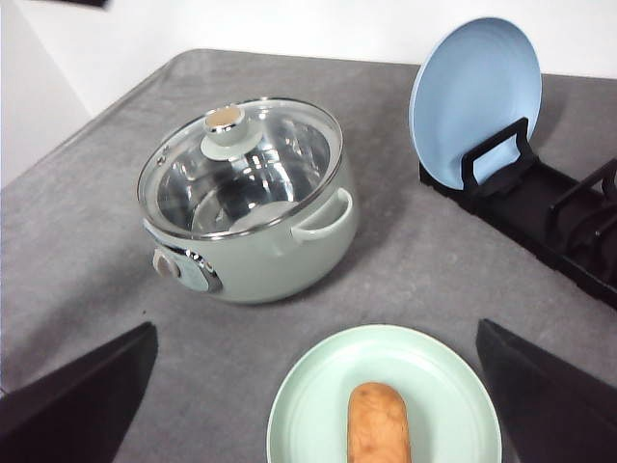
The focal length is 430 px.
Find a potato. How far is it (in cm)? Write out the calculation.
Pixel: (378, 431)
Opposite edges: (348, 422), (407, 422)
Size in pixels = 407 − 348 = 59 px
True size ≈ 4.8 cm
Depth = focal length × true size ÷ size in pixels = 430 × 4.8 ÷ 59 = 35.0 cm
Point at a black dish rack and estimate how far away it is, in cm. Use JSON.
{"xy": [553, 214], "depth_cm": 44.9}
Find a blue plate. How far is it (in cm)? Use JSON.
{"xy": [478, 82], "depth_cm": 53.4}
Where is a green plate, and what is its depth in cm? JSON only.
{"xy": [450, 412], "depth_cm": 39.1}
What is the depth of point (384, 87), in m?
0.784
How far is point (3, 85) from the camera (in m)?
1.305
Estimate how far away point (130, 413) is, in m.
0.099
